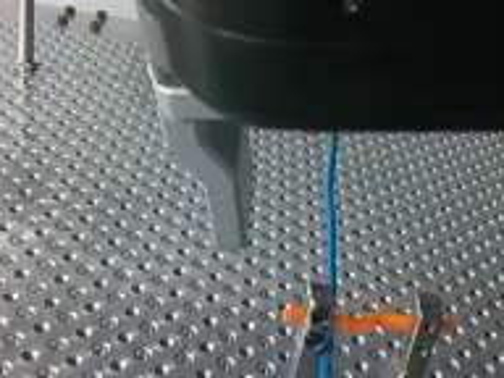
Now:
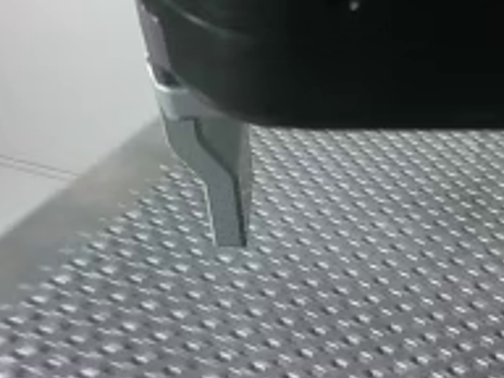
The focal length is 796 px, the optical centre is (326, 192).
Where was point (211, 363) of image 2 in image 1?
out of view
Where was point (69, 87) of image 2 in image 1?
out of view
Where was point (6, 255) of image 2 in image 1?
out of view
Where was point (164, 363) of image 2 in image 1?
out of view
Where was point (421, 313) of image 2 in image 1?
out of view
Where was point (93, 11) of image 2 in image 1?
out of view
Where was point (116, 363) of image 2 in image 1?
out of view
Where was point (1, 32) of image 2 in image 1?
out of view
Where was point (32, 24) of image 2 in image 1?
out of view
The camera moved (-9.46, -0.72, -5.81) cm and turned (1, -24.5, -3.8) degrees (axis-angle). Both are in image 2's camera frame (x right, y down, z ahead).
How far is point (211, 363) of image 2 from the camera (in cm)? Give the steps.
In image 1: out of view, so can't triangulate
Depth by eye ≈ 42.9 cm
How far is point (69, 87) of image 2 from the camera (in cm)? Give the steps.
In image 1: out of view, so can't triangulate
Depth by eye ≈ 172.8 cm
